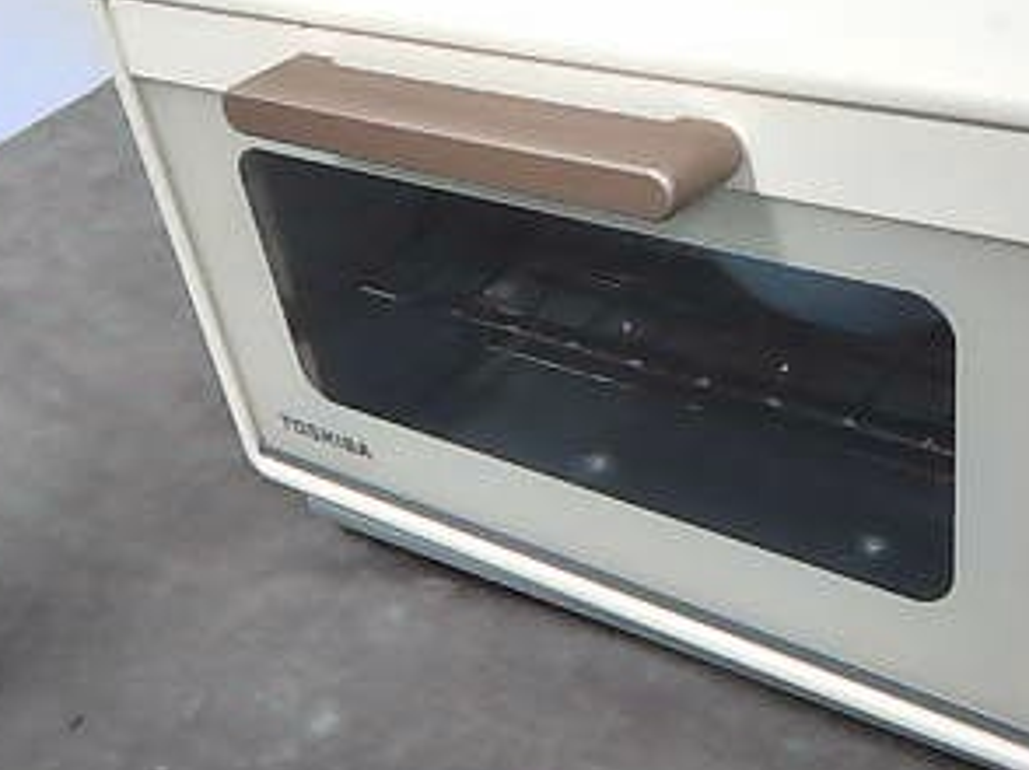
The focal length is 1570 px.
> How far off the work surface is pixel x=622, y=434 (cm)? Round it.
Relative to the work surface, the height of pixel x=622, y=434 is 9 centimeters.
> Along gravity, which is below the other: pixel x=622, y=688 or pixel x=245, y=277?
The one that's lower is pixel x=622, y=688.
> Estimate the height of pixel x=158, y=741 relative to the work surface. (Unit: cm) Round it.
Pixel x=158, y=741 is 0 centimeters above the work surface.
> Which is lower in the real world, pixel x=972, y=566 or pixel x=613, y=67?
The one that's lower is pixel x=972, y=566.
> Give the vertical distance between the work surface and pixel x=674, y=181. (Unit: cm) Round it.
Relative to the work surface, the height of pixel x=674, y=181 is 19 centimeters.
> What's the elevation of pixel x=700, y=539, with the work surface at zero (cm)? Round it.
Measured up from the work surface, pixel x=700, y=539 is at 6 centimeters.
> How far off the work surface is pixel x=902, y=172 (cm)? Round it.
Measured up from the work surface, pixel x=902, y=172 is at 19 centimeters.
